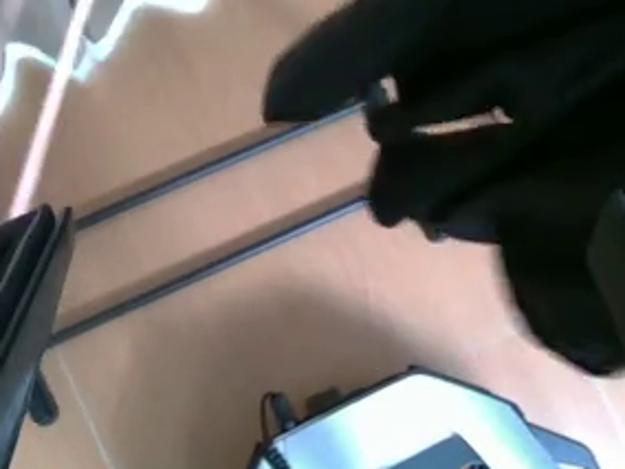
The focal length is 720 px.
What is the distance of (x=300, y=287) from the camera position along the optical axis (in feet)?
4.177

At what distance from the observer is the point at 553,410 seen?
1.294m

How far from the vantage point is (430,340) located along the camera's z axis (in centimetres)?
128.6

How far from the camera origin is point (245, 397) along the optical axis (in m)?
1.225

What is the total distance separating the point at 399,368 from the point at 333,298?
6.60 inches

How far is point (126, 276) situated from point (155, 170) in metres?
0.194

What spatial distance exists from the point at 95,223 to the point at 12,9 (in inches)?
14.44

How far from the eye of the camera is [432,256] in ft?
4.317

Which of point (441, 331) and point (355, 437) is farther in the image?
point (441, 331)

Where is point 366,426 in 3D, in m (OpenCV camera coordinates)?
(0.071, 0.261, 0.990)

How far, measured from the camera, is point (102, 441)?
1.181m

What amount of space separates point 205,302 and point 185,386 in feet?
0.479

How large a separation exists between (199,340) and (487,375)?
509 millimetres

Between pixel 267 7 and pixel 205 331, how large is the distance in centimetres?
61.3

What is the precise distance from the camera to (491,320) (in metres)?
1.308

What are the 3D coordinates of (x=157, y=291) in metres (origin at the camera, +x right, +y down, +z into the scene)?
(-0.269, 0.097, 1.235)

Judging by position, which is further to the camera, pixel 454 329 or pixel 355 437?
pixel 454 329

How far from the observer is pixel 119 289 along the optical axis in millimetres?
1231

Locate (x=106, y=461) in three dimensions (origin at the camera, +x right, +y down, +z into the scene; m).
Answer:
(-0.343, 0.375, 1.176)

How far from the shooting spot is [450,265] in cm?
131.8
